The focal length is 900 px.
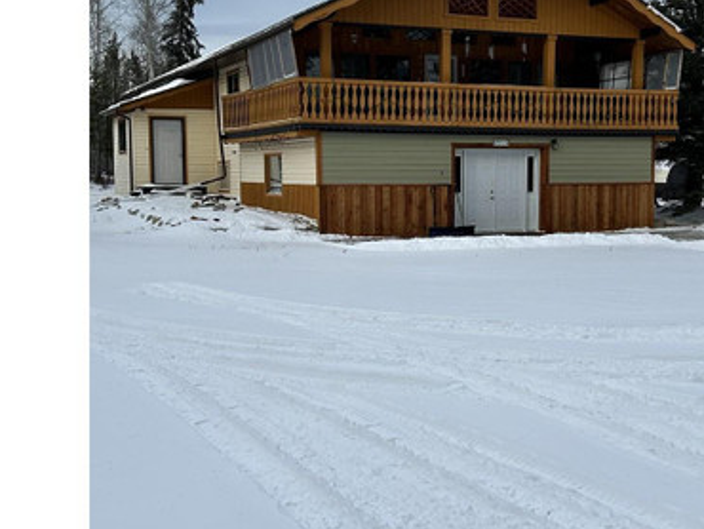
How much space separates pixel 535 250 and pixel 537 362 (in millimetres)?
9524

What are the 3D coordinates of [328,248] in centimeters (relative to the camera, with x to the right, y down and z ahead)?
(-43, -30, 1657)

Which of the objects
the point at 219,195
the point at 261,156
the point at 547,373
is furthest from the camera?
the point at 219,195

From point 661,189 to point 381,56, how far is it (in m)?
13.0

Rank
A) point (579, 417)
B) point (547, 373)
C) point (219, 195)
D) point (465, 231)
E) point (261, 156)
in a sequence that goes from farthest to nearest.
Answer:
point (219, 195) → point (261, 156) → point (465, 231) → point (547, 373) → point (579, 417)

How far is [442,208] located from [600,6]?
20.8 ft

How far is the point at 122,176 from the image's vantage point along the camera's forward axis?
3275 centimetres

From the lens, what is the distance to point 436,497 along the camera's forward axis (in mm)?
4354

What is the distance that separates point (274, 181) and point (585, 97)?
8.12 metres

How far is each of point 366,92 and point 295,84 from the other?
151 cm

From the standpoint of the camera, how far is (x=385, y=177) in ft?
63.7

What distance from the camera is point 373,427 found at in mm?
5515

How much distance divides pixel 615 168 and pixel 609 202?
82cm

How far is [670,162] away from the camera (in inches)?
1054

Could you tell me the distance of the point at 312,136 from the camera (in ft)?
63.3

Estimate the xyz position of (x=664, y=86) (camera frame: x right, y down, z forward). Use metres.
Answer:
(7.51, -4.28, 21.02)

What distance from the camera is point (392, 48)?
21611 millimetres

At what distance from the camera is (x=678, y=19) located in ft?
83.1

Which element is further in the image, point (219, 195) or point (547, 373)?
point (219, 195)

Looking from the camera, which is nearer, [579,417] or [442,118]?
[579,417]

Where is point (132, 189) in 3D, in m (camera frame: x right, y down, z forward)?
(-7.32, -2.52, 30.81)

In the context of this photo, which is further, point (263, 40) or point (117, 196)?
point (117, 196)

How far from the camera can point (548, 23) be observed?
67.7 feet
